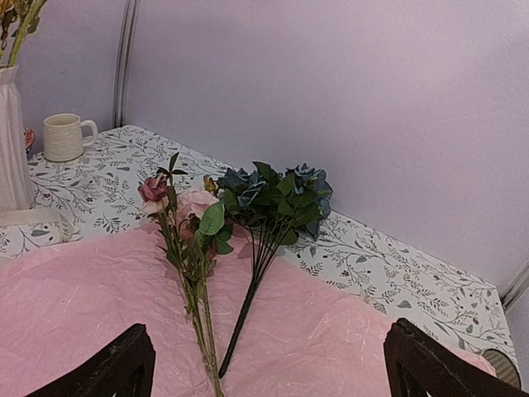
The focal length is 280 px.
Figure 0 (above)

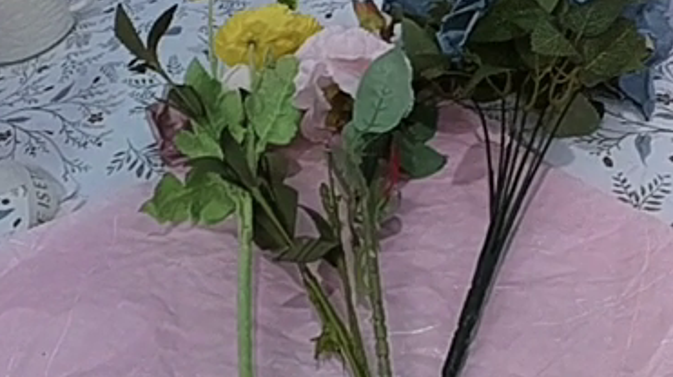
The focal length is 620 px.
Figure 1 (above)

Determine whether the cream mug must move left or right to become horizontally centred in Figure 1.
Right
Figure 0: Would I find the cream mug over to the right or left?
Left
